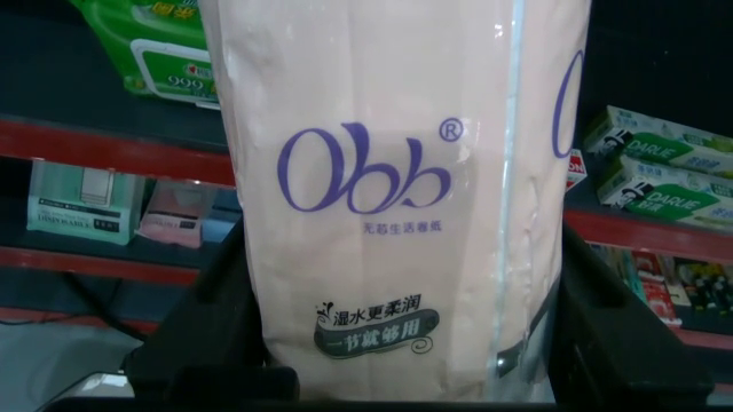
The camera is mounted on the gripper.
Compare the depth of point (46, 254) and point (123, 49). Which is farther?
point (46, 254)
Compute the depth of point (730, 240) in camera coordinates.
452 millimetres
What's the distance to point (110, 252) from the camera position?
709 millimetres
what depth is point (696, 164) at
462 millimetres
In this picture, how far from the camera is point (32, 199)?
674 millimetres
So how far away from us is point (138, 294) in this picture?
1016 millimetres
